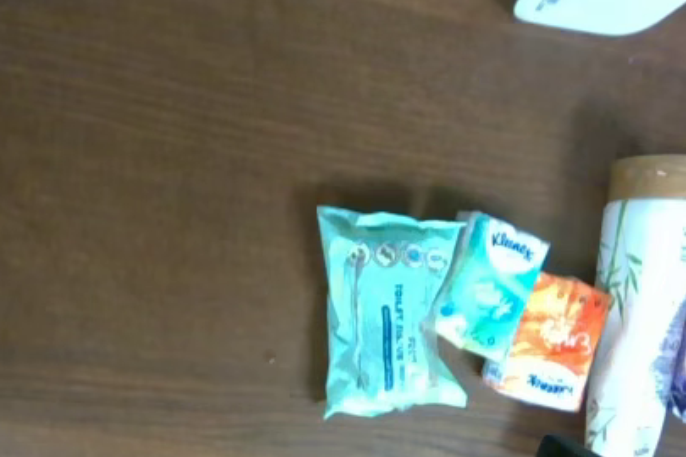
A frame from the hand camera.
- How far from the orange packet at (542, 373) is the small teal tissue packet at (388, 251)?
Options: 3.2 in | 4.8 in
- 4.8 in
